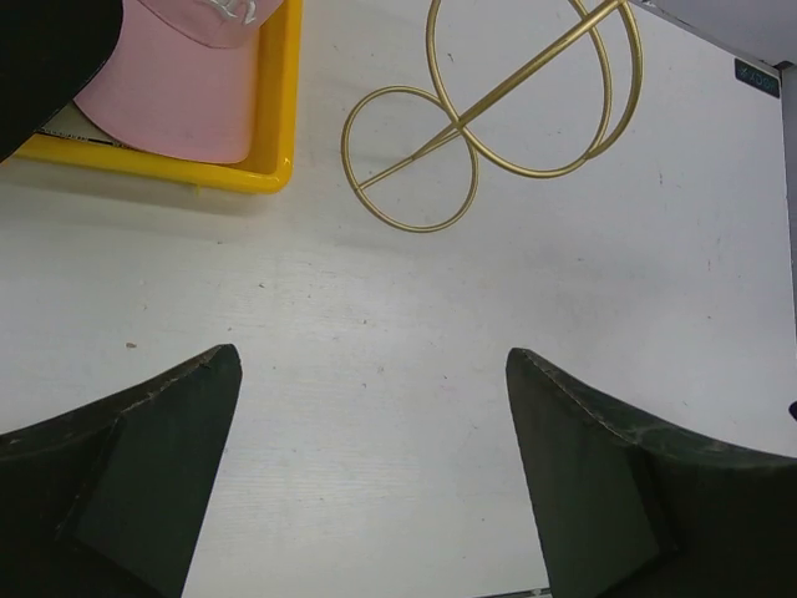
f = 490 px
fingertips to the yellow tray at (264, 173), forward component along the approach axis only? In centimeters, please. around 21.9 centimeters
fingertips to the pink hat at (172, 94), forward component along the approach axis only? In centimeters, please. around 22.1 centimeters
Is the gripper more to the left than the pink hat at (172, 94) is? no
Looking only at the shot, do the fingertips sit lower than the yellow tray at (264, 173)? yes
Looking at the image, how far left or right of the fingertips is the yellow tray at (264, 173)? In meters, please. left by 0.088 meters
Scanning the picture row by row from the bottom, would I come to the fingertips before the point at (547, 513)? no
